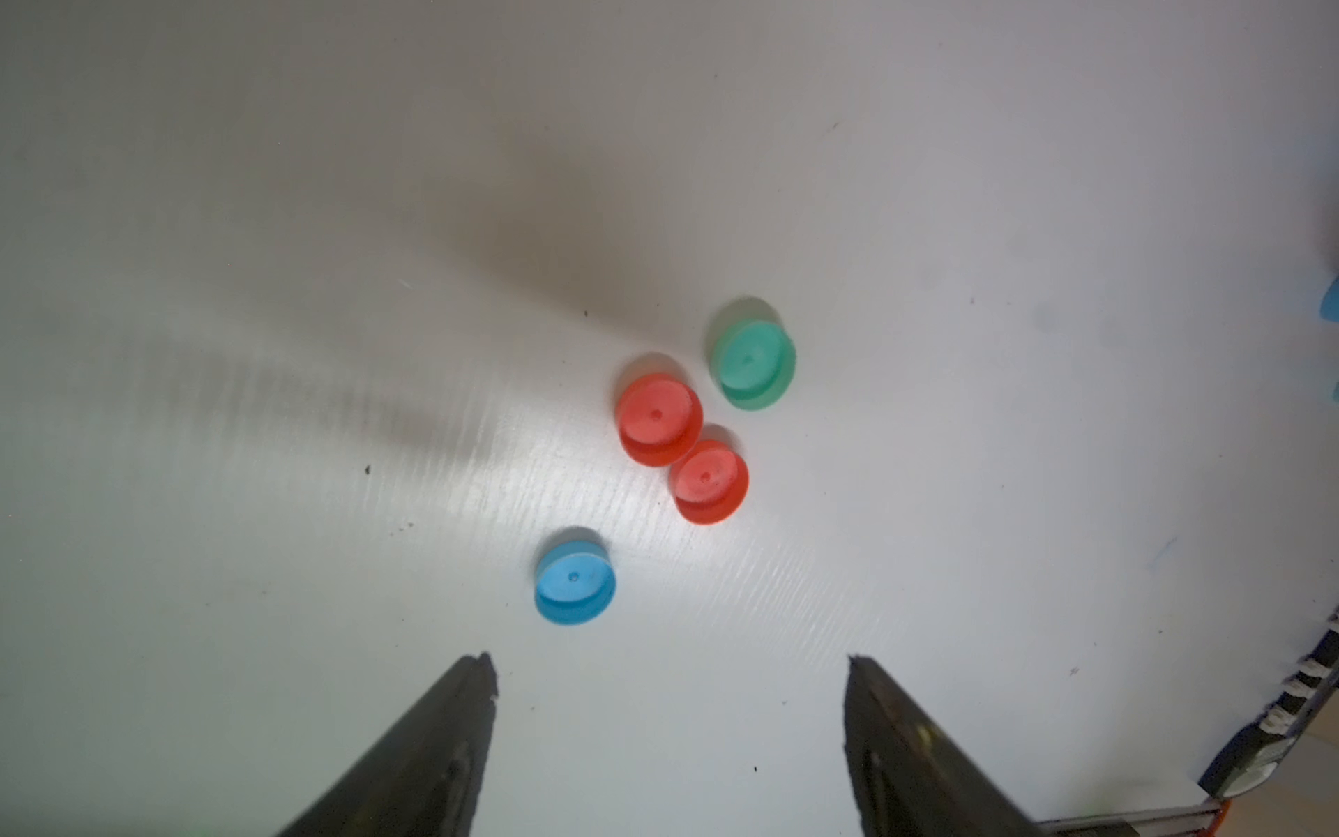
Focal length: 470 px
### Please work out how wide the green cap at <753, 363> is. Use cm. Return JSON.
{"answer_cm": 3}

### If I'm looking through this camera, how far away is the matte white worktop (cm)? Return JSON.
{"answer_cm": 10}

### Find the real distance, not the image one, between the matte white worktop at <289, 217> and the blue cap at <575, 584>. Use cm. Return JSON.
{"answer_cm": 12}

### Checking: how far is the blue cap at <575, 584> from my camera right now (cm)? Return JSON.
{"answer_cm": 16}

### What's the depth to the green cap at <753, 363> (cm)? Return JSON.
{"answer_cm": 15}

